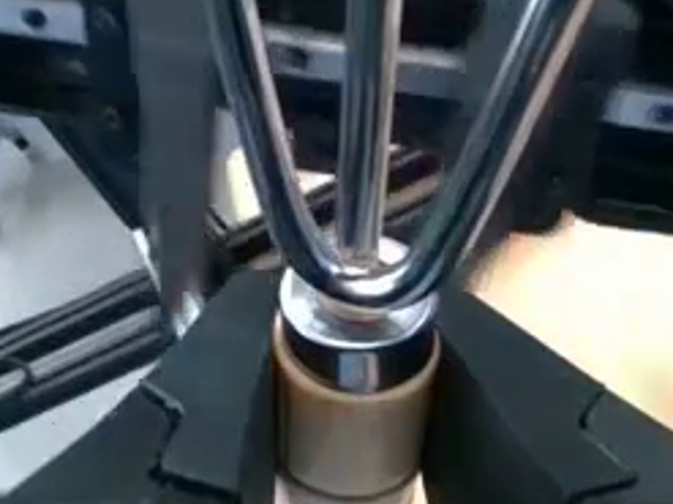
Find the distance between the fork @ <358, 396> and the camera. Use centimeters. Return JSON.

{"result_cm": 8.9}

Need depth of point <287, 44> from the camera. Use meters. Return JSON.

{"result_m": 0.189}

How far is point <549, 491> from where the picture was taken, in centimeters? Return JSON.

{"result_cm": 6.7}

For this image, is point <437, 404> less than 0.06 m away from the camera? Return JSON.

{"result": false}

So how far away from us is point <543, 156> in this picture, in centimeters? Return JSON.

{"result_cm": 18.9}

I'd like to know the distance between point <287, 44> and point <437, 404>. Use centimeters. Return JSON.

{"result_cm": 11.7}

